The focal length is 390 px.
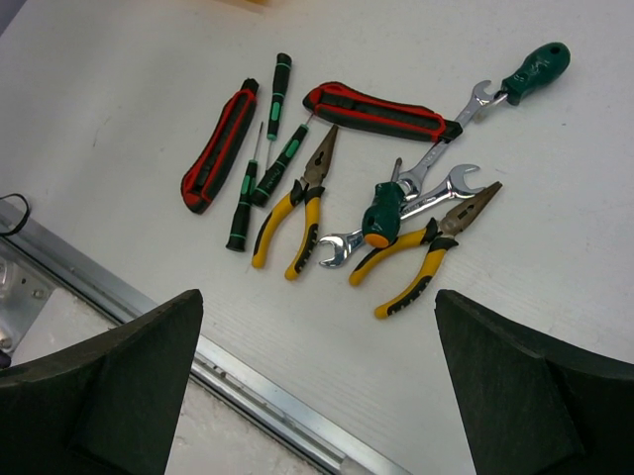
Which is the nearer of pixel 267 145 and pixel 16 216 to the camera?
pixel 267 145

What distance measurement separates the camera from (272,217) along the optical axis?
37.9cm

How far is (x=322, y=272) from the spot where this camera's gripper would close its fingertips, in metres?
0.22

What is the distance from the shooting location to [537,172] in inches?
13.77

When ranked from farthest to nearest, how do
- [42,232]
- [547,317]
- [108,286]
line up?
[42,232] > [108,286] > [547,317]

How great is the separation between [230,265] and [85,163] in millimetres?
235

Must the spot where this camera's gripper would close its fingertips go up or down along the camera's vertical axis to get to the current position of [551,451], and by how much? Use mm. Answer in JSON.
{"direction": "down", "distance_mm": 18}

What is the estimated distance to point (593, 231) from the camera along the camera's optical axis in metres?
0.33

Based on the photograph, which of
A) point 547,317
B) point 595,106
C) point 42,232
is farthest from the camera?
point 42,232

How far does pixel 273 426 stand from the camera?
1.128ft

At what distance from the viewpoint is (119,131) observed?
463mm

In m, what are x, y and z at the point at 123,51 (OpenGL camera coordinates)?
(-0.255, 0.242, -0.495)

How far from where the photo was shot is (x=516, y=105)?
367 millimetres

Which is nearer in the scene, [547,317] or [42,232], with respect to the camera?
[547,317]

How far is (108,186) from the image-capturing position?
0.45 m

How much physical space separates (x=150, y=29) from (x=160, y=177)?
214 mm

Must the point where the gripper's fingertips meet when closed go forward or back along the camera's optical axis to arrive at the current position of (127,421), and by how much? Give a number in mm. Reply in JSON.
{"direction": "back", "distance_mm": 56}

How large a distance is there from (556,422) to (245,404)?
325 mm

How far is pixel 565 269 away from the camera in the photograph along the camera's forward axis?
1.067ft

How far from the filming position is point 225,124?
41.7 centimetres

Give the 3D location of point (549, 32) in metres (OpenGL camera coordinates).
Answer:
(0.225, 0.206, -0.381)

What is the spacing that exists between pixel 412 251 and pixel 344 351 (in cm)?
10.9

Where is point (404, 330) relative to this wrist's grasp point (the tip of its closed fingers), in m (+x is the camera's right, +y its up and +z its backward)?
(0.074, -0.055, -0.192)

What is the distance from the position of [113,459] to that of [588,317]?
34.8 cm

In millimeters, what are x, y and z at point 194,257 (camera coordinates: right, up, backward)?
(-131, -18, -400)

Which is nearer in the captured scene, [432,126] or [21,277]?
[432,126]

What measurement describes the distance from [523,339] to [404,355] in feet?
0.84
